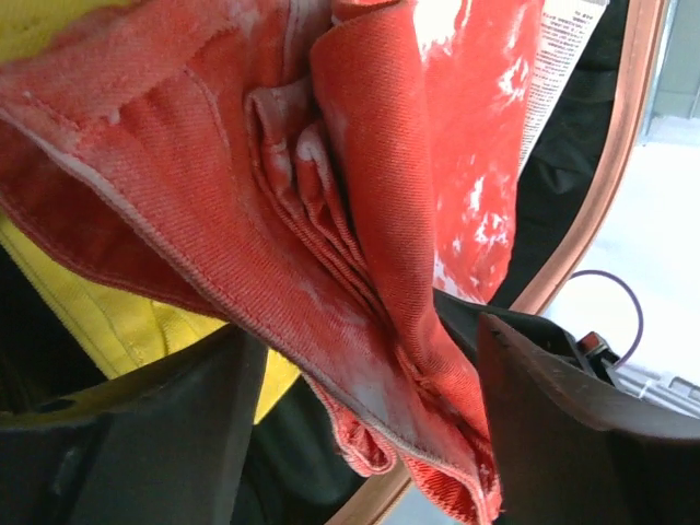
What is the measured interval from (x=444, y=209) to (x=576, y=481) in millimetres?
220

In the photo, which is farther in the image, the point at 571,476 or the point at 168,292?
the point at 168,292

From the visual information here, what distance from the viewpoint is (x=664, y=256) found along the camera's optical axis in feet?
2.118

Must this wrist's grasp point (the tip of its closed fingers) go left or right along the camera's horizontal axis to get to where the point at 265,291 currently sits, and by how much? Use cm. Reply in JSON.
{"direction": "left", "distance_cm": 2.6}

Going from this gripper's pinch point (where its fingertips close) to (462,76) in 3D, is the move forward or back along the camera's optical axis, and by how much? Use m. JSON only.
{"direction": "forward", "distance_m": 0.086}

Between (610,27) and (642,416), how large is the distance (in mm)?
362

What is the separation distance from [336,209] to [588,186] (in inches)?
13.93

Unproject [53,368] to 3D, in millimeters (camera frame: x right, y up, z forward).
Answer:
(-100, -36, 168)

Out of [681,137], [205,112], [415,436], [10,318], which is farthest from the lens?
[681,137]

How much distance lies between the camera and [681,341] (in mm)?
705

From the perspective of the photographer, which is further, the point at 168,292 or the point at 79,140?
the point at 168,292

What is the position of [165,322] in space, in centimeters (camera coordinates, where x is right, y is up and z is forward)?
(-7.4, -2.4, 19.8)

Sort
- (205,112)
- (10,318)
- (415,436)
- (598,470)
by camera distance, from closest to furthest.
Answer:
(598,470) < (205,112) < (415,436) < (10,318)

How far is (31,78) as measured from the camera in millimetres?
82

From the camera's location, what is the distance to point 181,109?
101 mm

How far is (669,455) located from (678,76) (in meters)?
0.431

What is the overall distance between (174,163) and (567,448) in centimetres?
8.9

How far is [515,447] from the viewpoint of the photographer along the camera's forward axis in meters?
0.097

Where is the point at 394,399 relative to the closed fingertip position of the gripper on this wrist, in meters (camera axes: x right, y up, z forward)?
(0.006, -0.020, -0.016)

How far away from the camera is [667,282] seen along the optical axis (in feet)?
2.185

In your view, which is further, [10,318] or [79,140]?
[10,318]

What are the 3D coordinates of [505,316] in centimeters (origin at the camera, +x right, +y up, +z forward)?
(7.0, -2.4, 20.7)

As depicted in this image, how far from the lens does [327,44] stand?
0.358 feet

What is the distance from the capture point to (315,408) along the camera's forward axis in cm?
29.8

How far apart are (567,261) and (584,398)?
0.331 meters

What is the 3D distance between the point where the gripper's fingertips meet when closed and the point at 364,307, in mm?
11

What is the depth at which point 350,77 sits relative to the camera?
0.109 meters
